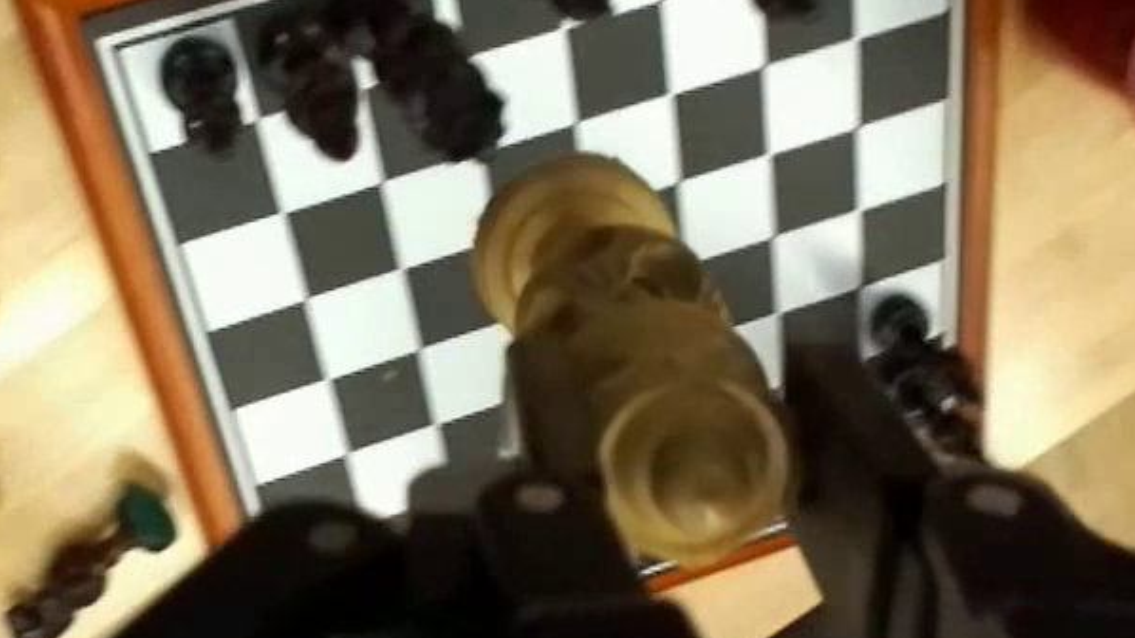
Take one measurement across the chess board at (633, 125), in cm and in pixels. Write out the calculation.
Real span ≈ 36.5 cm
Opposite edges: (114, 267), (993, 27)
Span in pixels = √((993 - 114)² + (267 - 27)²) = 911 px
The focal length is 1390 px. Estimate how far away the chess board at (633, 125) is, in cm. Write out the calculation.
Depth = focal length × real span / span in pixels = 1390 × 36.5 / 911 = 55.7 cm
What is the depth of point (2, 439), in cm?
56.2
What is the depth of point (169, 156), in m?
0.50
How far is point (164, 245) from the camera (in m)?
0.52
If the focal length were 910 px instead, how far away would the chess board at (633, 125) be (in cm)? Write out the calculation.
Depth = focal length × real span / span in pixels = 910 × 36.5 / 911 = 36.5 cm
